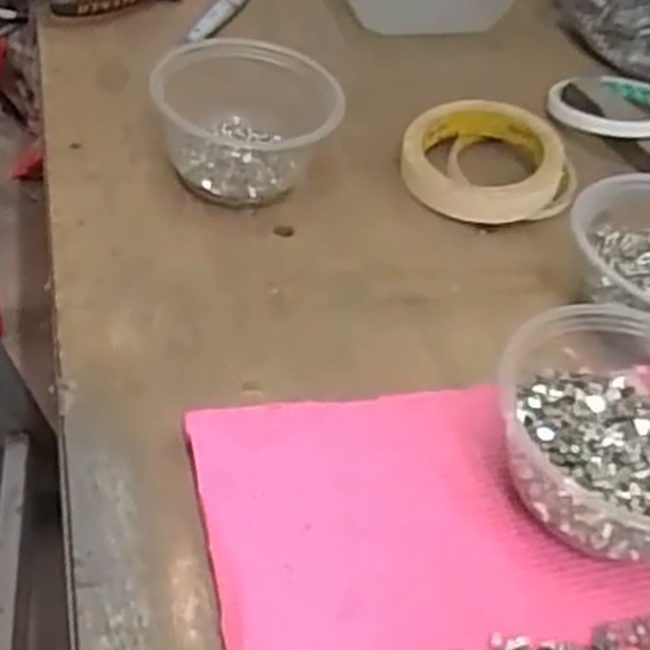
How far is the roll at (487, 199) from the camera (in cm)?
61.2
